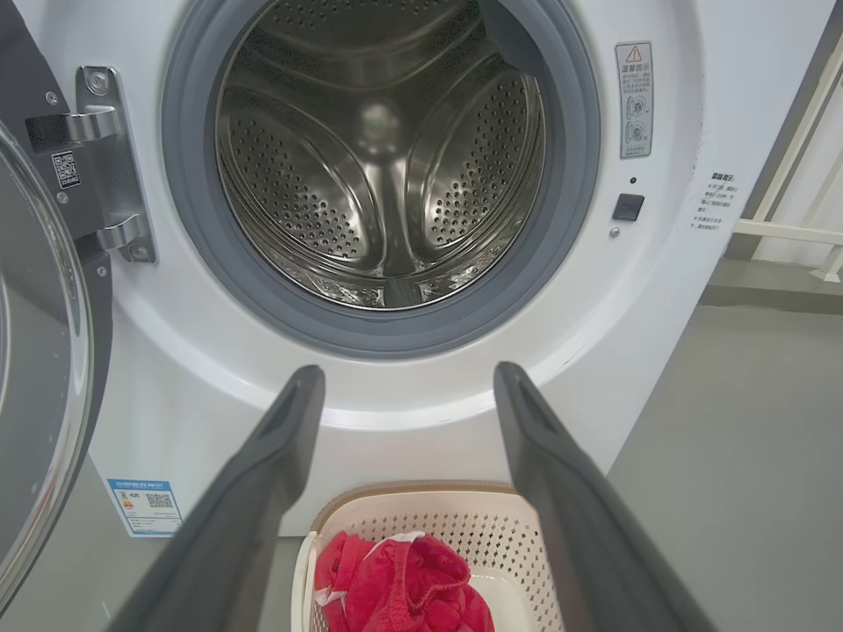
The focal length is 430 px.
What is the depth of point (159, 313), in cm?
38.3
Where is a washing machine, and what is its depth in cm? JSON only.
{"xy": [198, 196], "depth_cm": 33.0}
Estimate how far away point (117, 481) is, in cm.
46.5
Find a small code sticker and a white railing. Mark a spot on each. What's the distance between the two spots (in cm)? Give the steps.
Small code sticker: at (144, 497), depth ≈ 48.1 cm
White railing: at (831, 225), depth ≈ 131.3 cm
Gap across the image ≈ 175.0 cm
Depth gap = 131.3 - 48.1 = 83.2 cm
Distance = sqrt(gap across the image^2 + depth gap^2) = sqrt(175.0^2 + 83.2^2) = 193.8 cm
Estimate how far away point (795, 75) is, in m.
0.285
